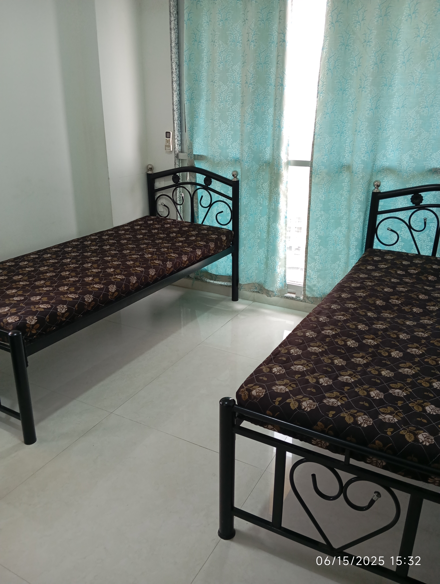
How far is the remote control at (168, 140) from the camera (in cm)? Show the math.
Edges: (168, 131), (168, 151)
Actual size parallel to the image plane ≈ 15.1 cm
Apparent size = 151 - 131 = 20 px
Focal length ≈ 470 px
Distance = focal length × actual size / apparent size = 470 × 15.1 / 20 = 354.9 cm
